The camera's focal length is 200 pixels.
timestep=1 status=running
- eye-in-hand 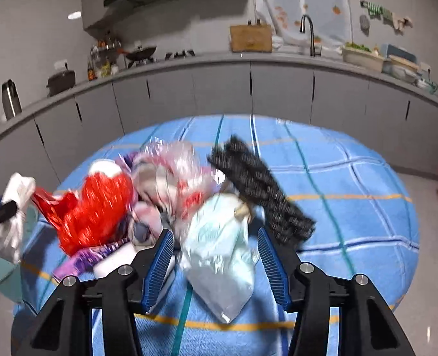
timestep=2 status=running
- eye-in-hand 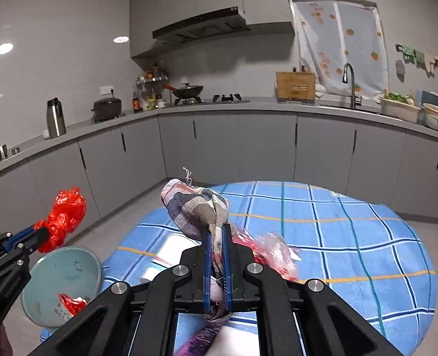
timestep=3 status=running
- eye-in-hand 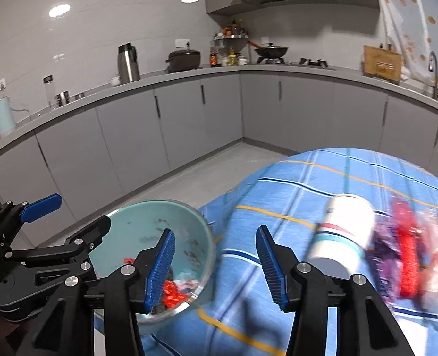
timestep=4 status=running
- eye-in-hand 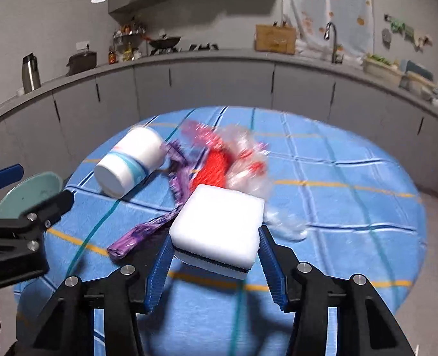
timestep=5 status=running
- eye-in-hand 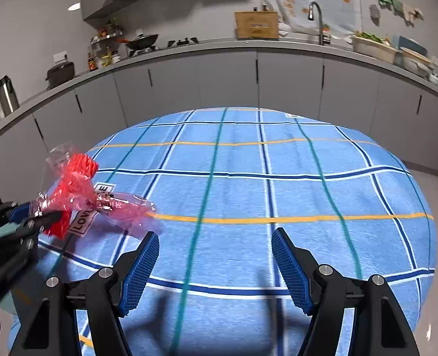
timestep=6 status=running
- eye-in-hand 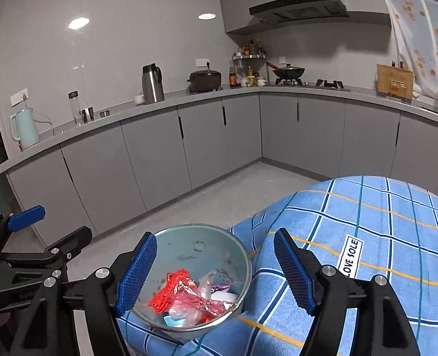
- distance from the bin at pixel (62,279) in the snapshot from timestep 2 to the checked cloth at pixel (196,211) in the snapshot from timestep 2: 48.3 cm
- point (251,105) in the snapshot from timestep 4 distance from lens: 138.7 cm
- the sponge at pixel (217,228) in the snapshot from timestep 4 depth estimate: 11.7 cm
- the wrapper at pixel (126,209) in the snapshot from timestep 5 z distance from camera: 17.9 cm
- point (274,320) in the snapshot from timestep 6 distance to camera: 17.8 cm
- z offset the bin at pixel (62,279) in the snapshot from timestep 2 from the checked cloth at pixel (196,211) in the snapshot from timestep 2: 20.0 cm
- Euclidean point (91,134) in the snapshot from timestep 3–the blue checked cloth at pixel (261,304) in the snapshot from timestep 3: 117.0 cm
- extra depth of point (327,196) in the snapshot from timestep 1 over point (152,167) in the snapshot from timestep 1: 4.7 cm
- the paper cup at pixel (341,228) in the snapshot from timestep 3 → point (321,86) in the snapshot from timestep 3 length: 135.7 cm
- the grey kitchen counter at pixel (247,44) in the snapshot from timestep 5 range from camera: 102.7 cm
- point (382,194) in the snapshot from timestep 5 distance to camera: 19.4 cm
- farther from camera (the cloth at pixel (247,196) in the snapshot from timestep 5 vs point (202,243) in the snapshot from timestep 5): the cloth at pixel (247,196) in the snapshot from timestep 5
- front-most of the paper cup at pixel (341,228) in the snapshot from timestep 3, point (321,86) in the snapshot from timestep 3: the paper cup at pixel (341,228) in the snapshot from timestep 3
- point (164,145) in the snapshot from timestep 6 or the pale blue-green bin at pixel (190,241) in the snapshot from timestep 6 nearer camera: the pale blue-green bin at pixel (190,241) in the snapshot from timestep 6
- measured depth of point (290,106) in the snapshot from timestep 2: 122.6 cm
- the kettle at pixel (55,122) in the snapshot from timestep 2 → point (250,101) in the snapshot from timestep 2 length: 163.0 cm
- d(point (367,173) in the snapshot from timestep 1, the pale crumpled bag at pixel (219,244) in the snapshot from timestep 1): 27.9 cm
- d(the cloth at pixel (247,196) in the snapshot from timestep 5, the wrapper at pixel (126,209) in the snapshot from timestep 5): 13.8 cm
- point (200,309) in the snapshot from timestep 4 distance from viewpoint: 12.3 cm
